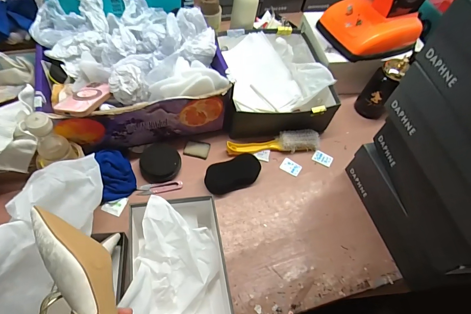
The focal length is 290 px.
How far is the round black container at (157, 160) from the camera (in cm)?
66.5
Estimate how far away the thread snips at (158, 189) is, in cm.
64.4
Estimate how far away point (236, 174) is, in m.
0.633
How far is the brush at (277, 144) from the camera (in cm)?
70.0
